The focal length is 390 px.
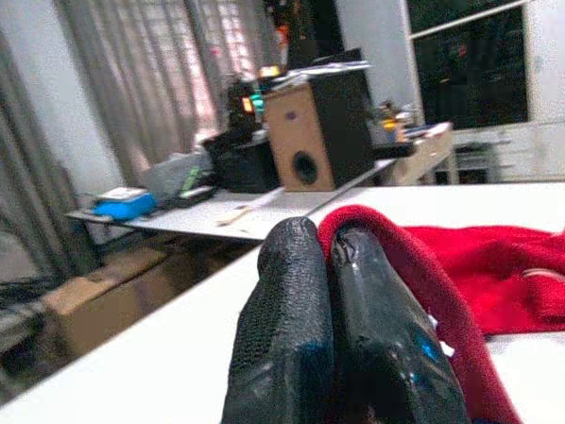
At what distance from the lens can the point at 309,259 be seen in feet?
0.234

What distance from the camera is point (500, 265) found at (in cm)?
48.0

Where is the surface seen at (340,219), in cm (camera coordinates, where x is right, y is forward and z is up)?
(1.3, 8.8, -0.2)

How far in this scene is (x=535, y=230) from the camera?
0.556 m

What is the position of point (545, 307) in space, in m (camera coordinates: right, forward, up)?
(0.296, 0.426, -0.107)

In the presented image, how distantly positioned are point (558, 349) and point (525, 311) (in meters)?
0.055

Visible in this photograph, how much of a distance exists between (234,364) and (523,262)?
0.508 metres

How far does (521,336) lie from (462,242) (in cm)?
18.2

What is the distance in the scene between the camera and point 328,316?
0.061m

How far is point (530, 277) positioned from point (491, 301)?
63 millimetres

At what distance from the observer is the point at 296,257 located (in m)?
0.071

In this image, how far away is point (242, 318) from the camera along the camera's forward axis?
0.067 m

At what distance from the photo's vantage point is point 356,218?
89 mm

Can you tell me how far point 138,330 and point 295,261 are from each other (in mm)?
696

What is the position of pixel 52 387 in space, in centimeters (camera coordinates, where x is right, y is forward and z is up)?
(-34.7, 58.6, -26.5)

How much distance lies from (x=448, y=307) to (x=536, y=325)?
16.72 inches

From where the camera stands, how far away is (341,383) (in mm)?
62

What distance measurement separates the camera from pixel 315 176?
1.223 m
